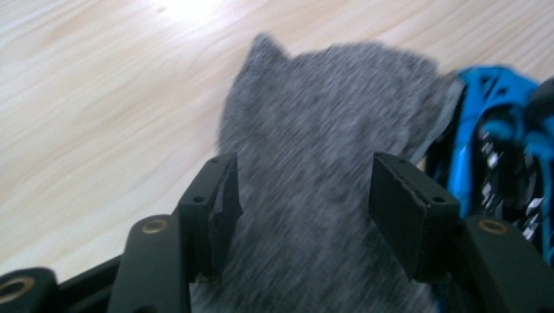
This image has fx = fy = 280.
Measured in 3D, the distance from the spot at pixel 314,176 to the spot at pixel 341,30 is 0.112 m.
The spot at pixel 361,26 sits 0.186 m from the camera.
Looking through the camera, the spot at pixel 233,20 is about 0.183 m away.
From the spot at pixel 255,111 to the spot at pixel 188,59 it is 0.062 m.
